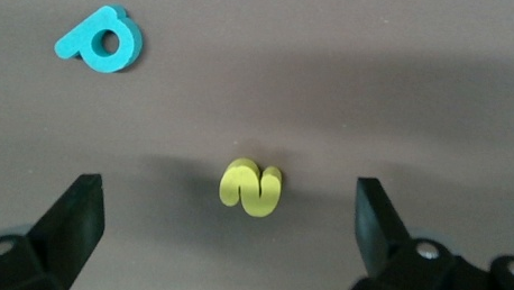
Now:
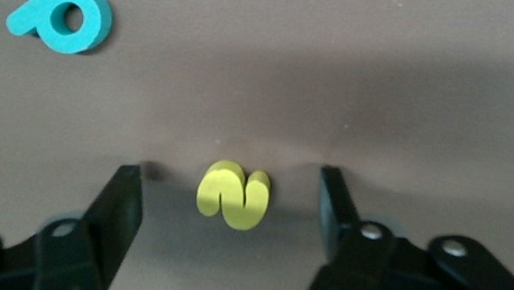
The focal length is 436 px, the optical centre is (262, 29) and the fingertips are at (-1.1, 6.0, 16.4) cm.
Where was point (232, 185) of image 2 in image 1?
[249, 179]
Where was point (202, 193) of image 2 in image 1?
[224, 187]
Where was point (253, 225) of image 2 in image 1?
[268, 213]
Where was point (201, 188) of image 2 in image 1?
[223, 182]
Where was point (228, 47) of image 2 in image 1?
[242, 62]
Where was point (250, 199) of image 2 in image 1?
[265, 190]
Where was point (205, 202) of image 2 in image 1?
[227, 194]
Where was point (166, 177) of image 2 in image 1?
[193, 173]
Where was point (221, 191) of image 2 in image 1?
[240, 184]
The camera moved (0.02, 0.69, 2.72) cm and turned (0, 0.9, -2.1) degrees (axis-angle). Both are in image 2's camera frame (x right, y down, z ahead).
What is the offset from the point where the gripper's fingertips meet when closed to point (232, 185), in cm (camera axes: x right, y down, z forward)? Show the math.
In image 1: (249, 179)
Lens distortion: small
Corrected for the turn = (249, 179) rotated by (0, -0.9, 2.1) degrees = (237, 178)
Disparity in y = 178 − 185 = -7 px, too small to triangulate
Estimated depth ≈ 15.0 cm
Right of the camera = (x − centre x) × depth ÷ focal length = (232 − 262) × 15.0 ÷ 436 = -1.0 cm
Down from the camera = (y − centre y) × depth ÷ focal length = (185 − 29) × 15.0 ÷ 436 = 5.4 cm
Offset = (right, down, depth) − fingertips = (-1.0, 5.4, 15.0) − (-1.1, 6.0, 16.4) = (0.1, -0.6, -1.4) cm
Between the fingers? yes
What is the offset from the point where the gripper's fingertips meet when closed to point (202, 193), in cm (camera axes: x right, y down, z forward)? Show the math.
In image 1: (224, 187)
Lens distortion: small
Corrected for the turn = (224, 187) rotated by (0, -0.9, 2.1) degrees = (211, 186)
Disparity in x = 211 − 202 = 9 px, too small to triangulate
Estimated depth ≈ 15.1 cm
Right of the camera = (x − centre x) × depth ÷ focal length = (202 − 262) × 15.1 ÷ 436 = -2.1 cm
Down from the camera = (y − centre y) × depth ÷ focal length = (193 − 29) × 15.1 ÷ 436 = 5.7 cm
Offset = (right, down, depth) − fingertips = (-2.1, 5.7, 15.1) − (-1.1, 6.0, 16.4) = (-1.0, -0.3, -1.3) cm
Between the fingers? yes
